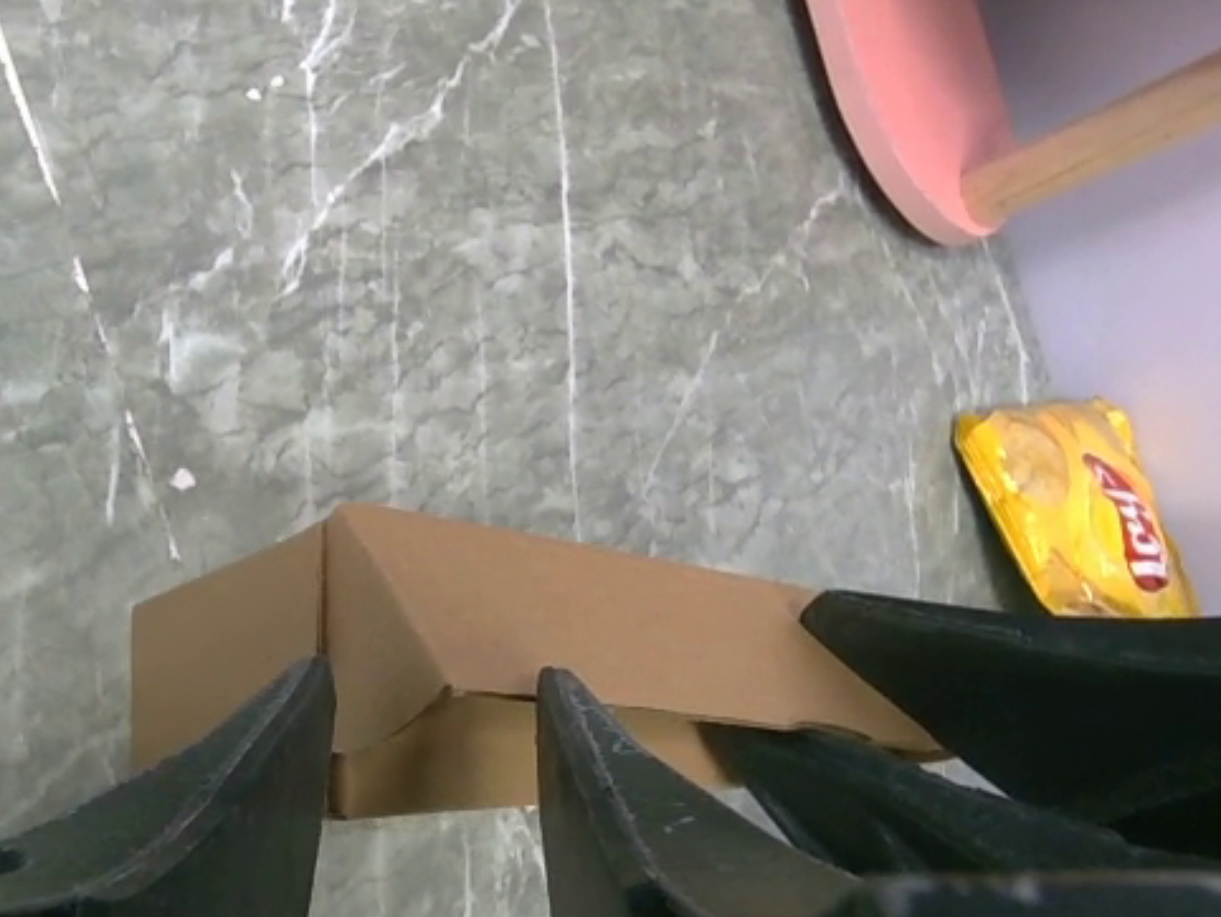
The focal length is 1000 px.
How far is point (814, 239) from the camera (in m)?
0.473
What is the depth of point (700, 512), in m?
0.383
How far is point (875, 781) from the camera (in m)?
0.182
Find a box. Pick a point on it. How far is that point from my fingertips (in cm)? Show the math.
Where the fingertips would meet: pixel (430, 687), depth ~ 14.9 cm
Box: pixel (436, 619), depth ~ 16.0 cm
Forward = object depth - fingertip depth = 16.0 - 14.9 = 1.1 cm
Right of the fingertips ~ 0.1 cm
Down from the fingertips ~ -1.0 cm
Total distance = sqrt(forward**2 + right**2 + down**2) = sqrt(1.1**2 + 0.1**2 + (-1.0)**2) = 1.5 cm
